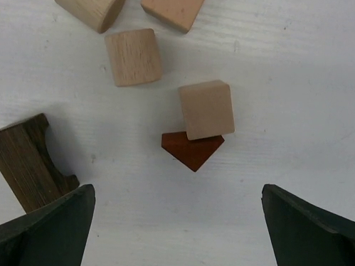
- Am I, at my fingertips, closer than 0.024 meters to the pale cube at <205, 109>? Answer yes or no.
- no
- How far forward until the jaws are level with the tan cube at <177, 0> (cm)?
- around 7.1 centimeters
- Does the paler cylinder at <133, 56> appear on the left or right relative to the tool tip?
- left
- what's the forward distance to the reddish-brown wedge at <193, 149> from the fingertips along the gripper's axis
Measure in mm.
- around 29 millimeters
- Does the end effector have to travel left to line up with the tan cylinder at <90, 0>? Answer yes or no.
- yes
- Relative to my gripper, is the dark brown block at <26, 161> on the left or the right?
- left
